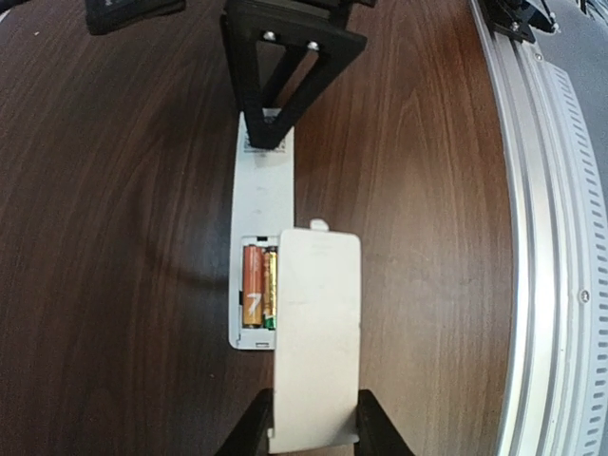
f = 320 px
<question>How far back from the lens is the point at 484,198 in centimeters? Number only.</question>
<answer>21.6</answer>
<question>Tell me how far into the scene the point at 546,175 sits, measured from the camera. In centimeters, please. Number only.</question>
<answer>22.8</answer>
<question>Along the viewing direction, how far away is the point at 430,104 in centimeters? Number only.</question>
<answer>23.6</answer>
<question>The point at 458,69 nearer to the lens than the point at 260,314? (yes/no)</question>
<answer>no</answer>
<question>What's the depth to the point at 402,37 in centimeters? Number only.</question>
<answer>25.8</answer>
<question>Estimate the true distance between the point at 260,314 and the point at 430,104. In centimeters, please. Number only.</question>
<answer>20.8</answer>
<question>Tell me how far into the scene the point at 161,415 sits, measured from the camera. In centimeters, please. Number only.</question>
<answer>16.1</answer>
<question>How far is the point at 546,175 to the point at 161,415 in centimeters? Number only.</question>
<answer>34.9</answer>
